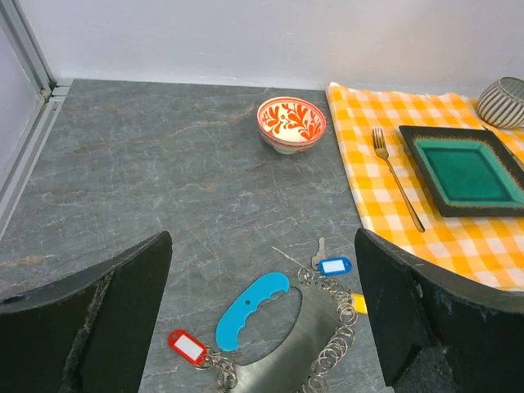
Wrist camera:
Operator: how long the red-tagged key located at (x=187, y=346) is?
A: 5cm
B: 9cm
C: 3cm
Robot: A: 5cm
Operator: How far from the camera would you say the red-tagged key located at (x=187, y=346) is?
A: 35cm
B: 162cm
C: 75cm
D: 16cm
Robot: A: 35cm
Operator: Find the depth of the blue-tagged key located at (x=334, y=265).
A: 11cm
B: 22cm
C: 44cm
D: 85cm
Robot: C: 44cm
